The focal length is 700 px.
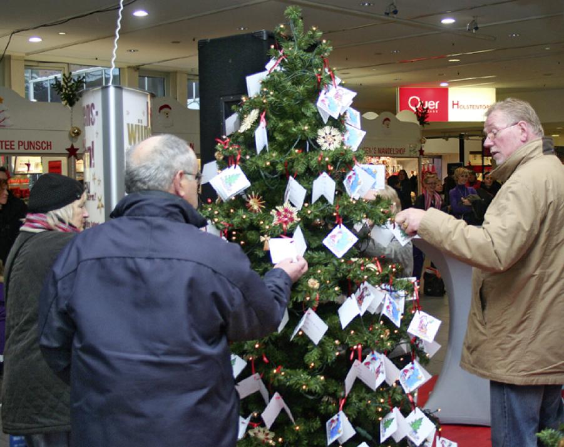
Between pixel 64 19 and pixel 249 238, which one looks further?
pixel 64 19

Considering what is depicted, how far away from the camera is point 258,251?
261 cm

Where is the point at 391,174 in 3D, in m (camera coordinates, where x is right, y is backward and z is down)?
(2.42, -15.41, -1.09)

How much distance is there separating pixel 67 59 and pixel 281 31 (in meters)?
12.6

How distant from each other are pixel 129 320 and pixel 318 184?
1.15 m

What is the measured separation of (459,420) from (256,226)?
201 centimetres

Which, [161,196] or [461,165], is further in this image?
[461,165]

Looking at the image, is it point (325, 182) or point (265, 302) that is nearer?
point (265, 302)

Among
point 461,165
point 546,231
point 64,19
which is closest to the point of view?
point 546,231

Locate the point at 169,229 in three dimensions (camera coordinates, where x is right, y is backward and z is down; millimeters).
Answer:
(-259, -1611, 14)

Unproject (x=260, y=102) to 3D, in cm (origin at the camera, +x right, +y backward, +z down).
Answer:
(-8, -260, -45)

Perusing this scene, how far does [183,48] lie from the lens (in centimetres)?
1291

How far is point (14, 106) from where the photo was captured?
9.25m

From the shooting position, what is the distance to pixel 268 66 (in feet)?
8.77

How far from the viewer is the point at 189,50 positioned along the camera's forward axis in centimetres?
1312

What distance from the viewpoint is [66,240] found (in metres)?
2.40

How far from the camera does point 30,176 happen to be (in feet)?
35.3

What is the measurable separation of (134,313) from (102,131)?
3.03 feet

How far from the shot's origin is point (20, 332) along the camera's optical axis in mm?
2373

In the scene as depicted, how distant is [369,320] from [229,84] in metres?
1.15

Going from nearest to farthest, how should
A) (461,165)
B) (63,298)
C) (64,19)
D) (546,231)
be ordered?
(63,298), (546,231), (64,19), (461,165)

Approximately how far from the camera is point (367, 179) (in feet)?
8.58

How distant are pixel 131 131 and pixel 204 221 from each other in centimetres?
72
